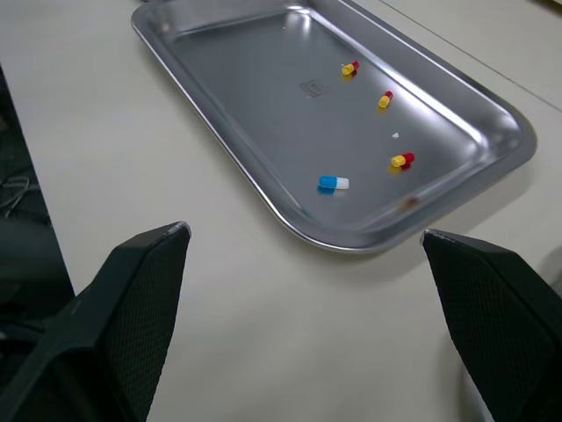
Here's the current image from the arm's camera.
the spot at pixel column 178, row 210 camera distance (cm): 20.7
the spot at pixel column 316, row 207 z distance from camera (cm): 21.6
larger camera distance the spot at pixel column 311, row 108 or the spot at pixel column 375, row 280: spot at pixel column 311, row 108
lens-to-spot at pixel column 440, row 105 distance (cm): 28.8
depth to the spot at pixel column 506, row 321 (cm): 6.7
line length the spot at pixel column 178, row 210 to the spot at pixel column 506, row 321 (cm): 17.7
